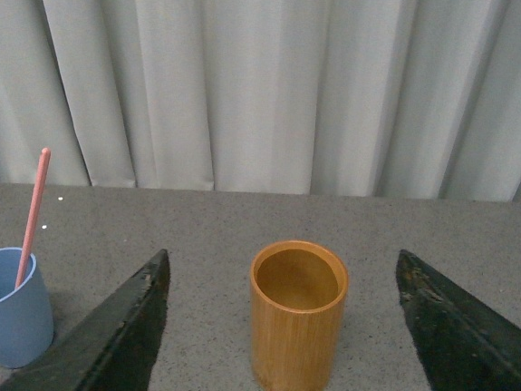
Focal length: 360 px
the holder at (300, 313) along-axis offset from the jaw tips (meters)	0.12
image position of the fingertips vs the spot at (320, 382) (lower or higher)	higher
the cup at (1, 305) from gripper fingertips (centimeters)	32
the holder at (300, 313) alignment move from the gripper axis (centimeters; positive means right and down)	[3, 17]
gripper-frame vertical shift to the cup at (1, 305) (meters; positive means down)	0.19
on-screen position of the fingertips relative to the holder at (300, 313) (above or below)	above
